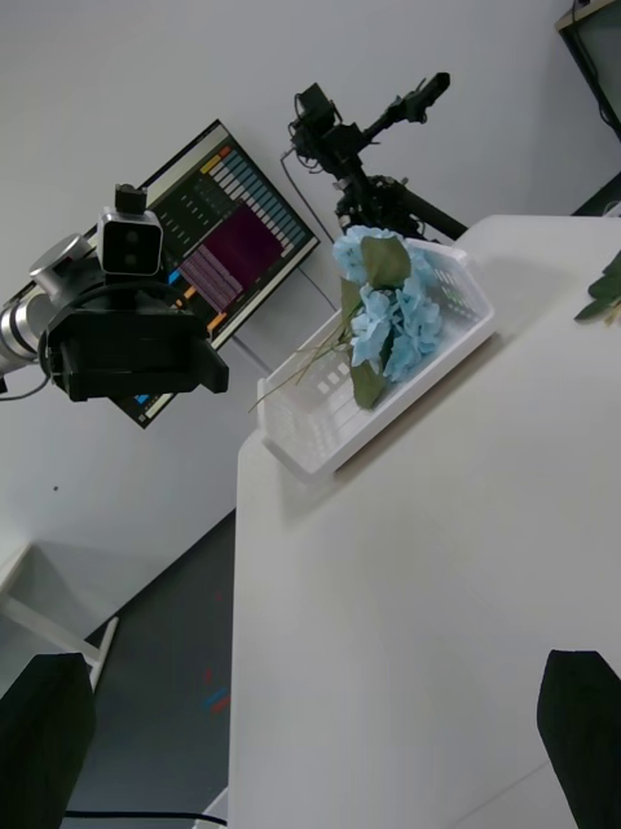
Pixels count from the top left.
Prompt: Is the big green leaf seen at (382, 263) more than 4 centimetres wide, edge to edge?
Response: Yes

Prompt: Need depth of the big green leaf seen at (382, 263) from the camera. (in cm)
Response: It's 70.4 centimetres away.

